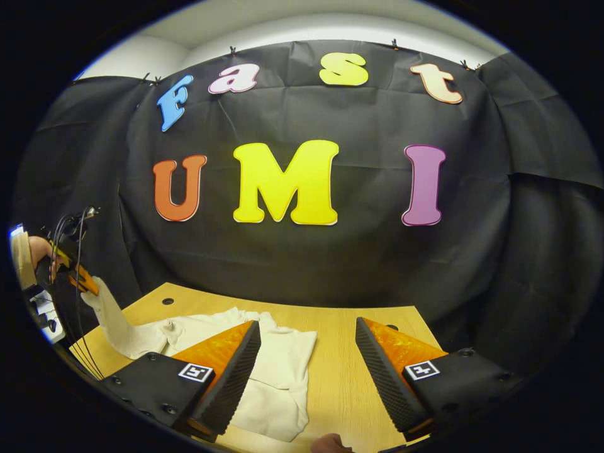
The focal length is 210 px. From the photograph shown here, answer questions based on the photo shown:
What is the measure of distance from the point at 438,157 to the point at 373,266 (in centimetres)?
52.6

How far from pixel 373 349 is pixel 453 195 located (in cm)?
74.3

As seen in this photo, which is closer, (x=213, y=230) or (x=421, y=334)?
(x=421, y=334)

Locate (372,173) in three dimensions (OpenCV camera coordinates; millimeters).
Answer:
(235, -205, 630)

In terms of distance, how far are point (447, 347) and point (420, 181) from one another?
94.3 centimetres

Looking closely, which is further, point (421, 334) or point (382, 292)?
point (382, 292)

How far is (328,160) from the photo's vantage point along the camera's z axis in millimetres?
644

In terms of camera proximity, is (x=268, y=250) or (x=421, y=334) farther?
(x=268, y=250)

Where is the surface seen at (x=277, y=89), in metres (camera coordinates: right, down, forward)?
(-0.103, -0.625, 0.626)

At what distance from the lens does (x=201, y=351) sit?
0.09m

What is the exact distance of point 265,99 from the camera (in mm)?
636

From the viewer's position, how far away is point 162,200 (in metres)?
0.76

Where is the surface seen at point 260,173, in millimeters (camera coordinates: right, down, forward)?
(-146, -213, 680)

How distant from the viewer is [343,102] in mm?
602

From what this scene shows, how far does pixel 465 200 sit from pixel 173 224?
47.94 inches

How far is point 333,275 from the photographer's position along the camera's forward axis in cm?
72.1

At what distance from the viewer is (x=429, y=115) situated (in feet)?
1.80

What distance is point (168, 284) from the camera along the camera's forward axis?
0.80 m

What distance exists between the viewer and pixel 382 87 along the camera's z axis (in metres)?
0.57

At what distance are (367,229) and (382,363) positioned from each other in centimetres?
61.8

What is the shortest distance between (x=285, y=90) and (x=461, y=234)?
938mm
